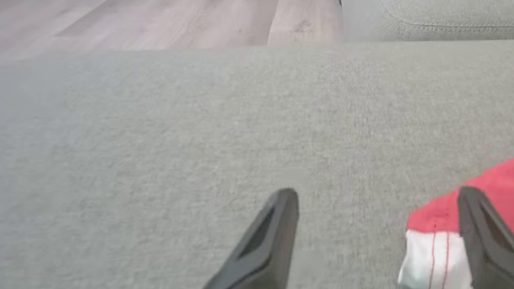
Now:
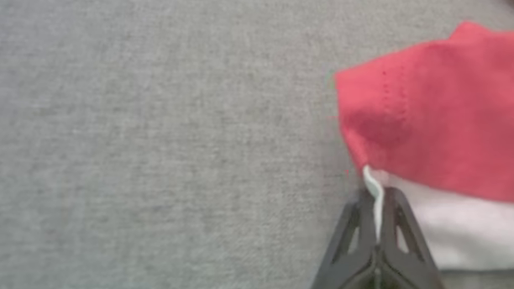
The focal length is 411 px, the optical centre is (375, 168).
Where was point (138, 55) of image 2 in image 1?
[340, 199]
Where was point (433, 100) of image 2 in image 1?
out of view
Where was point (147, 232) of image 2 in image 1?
out of view
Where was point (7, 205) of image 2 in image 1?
out of view
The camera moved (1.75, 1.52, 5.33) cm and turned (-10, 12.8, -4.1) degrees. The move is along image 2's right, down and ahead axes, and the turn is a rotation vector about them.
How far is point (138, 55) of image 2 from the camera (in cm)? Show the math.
Same point in image 1: (340, 199)
Lens distortion: small
Without the rotation = (340, 199) rotated by (10, -12.8, 4.1) degrees = (244, 120)
Shift in x = 244 - 138 = 106 px
Pixels from centre = 244 - 375 = -131 px
Depth = (focal length * move right - pixels from centre * move ahead) / shift = (411 * 1.75 - (-131) * 5.33) / 106 = (719.25 - (-698.23)) / 106 = 1417.48 / 106 = 13.4 cm
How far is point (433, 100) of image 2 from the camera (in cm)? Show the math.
Same point in image 1: out of view, so can't triangulate
Depth ≈ 11.4 cm
